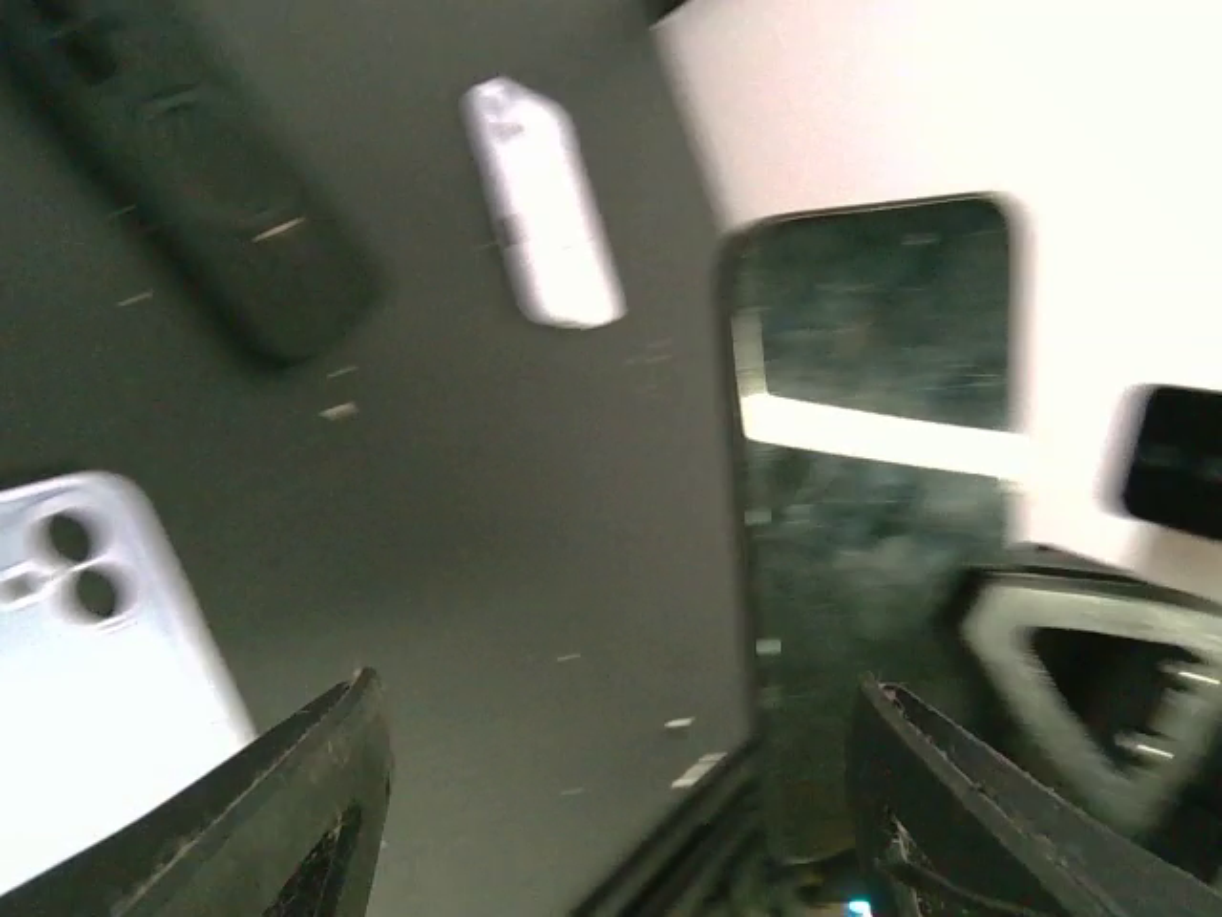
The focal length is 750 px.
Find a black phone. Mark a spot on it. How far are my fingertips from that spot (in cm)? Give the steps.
Where the fingertips would meet: pixel (617, 724), depth ≈ 9.6 cm
Black phone: pixel (1173, 476), depth ≈ 21.3 cm
Forward = object depth - fingertip depth = 21.3 - 9.6 = 11.7 cm
Right of the fingertips ≈ 16.0 cm
Down from the fingertips ≈ -3.0 cm
Distance = √(forward² + right² + down²) = √(11.7² + 16.0² + (-3.0)²) = 20.0 cm
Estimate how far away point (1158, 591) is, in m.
0.182
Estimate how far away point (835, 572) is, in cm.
15.7
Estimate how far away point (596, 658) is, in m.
0.381
